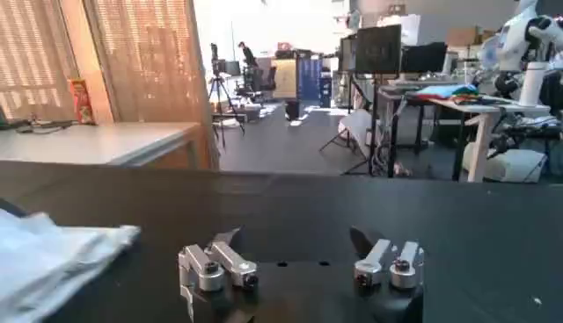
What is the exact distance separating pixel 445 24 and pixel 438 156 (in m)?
4.99

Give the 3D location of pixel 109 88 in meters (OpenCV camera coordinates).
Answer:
(-0.923, -0.411, 1.506)

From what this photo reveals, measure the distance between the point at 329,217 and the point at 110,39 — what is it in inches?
60.09

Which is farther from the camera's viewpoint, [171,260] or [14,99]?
[14,99]

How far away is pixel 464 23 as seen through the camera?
6509mm

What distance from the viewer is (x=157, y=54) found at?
1.44 metres

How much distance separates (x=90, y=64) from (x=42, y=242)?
1458 millimetres

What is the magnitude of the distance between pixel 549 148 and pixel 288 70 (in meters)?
5.28

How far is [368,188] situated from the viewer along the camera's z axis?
1.857 ft

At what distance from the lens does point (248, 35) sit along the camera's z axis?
6529 mm

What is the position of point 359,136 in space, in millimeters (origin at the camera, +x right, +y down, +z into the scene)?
(850, -328, 3221)

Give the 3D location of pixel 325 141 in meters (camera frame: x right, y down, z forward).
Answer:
(0.571, -0.330, 3.960)

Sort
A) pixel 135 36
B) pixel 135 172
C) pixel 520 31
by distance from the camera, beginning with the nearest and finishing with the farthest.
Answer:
pixel 135 172
pixel 135 36
pixel 520 31

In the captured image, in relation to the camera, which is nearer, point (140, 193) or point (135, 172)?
point (140, 193)

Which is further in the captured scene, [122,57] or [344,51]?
[344,51]

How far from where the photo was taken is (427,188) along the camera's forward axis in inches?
21.81

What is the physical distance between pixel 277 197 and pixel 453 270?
307 millimetres

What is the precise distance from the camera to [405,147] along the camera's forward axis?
3.56 m

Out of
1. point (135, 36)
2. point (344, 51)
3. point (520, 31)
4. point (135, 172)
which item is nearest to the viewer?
point (135, 172)

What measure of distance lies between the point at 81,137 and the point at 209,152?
50.3 centimetres

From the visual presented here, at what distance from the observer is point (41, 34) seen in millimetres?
1671

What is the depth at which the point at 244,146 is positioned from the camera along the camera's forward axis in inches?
156.56

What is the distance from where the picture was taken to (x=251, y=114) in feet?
18.73
